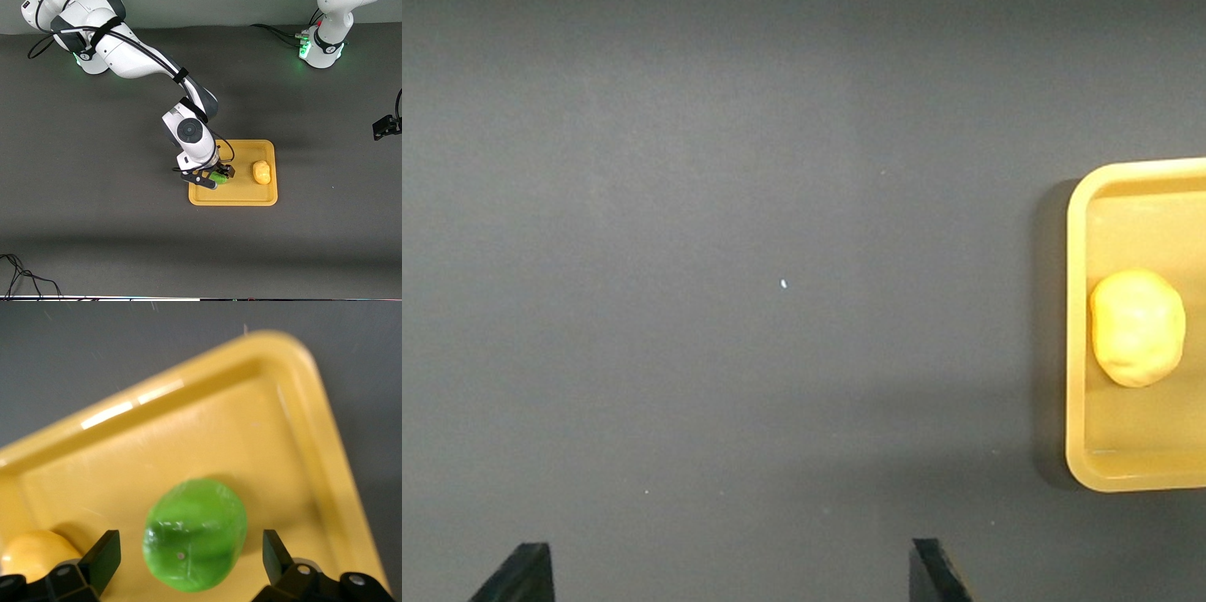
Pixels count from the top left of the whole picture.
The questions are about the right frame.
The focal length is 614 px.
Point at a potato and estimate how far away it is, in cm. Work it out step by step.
Location: (1137, 326)
Opposite edges: (1135, 269), (1142, 385)
Size in pixels = √((1142 - 1135)² + (385 - 269)²) = 116 px
True size ≈ 9.0 cm
Distance from the camera = focal length × true size / size in pixels = 614 × 9.0 / 116 = 47.6 cm
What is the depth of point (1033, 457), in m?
0.528
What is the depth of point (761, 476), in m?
0.538
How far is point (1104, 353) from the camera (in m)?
0.474
